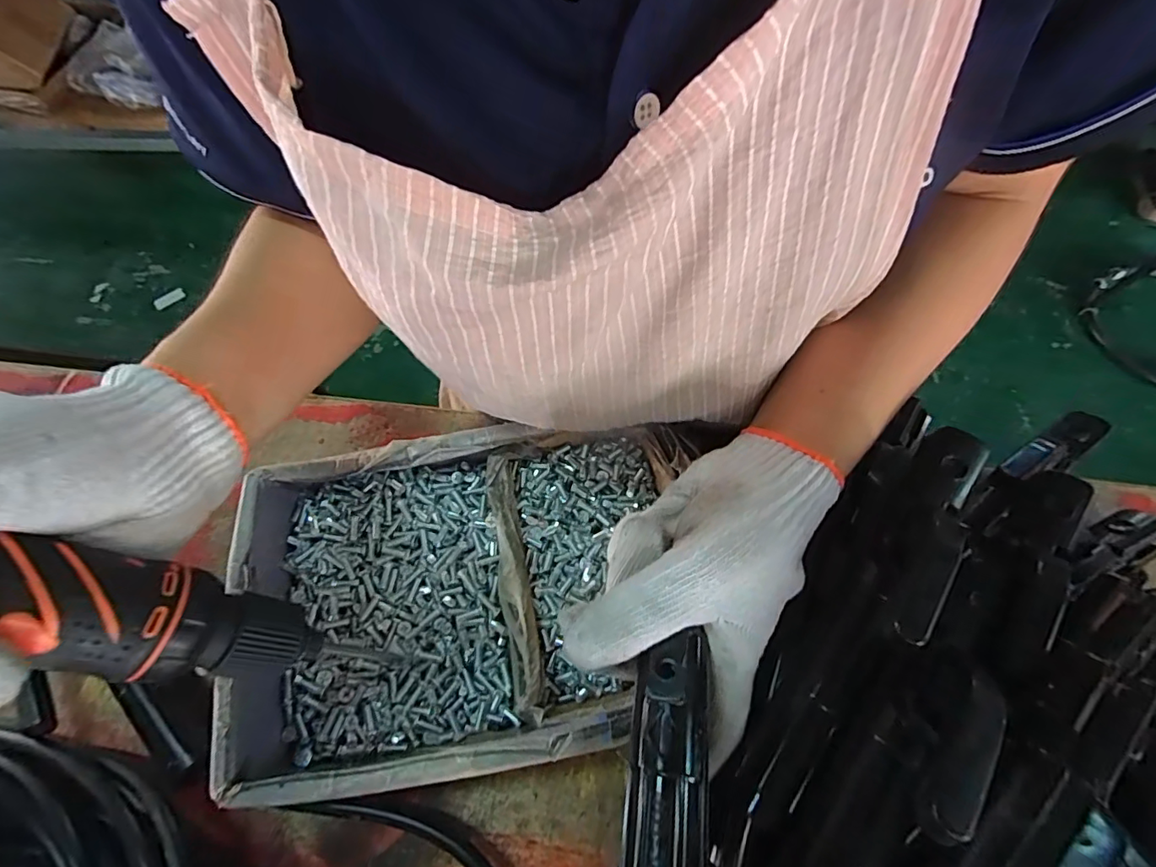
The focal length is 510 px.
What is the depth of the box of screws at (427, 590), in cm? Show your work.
Edge pixels: (231, 533), (691, 458)
Real size: about 26.2 cm
Size in pixels = sqrt((691 - 231)^2 + (533 - 458)^2) = 466 px
Distance = focal length * real size / size in pixels = 510 * 26.2 / 466 = 28.7 cm
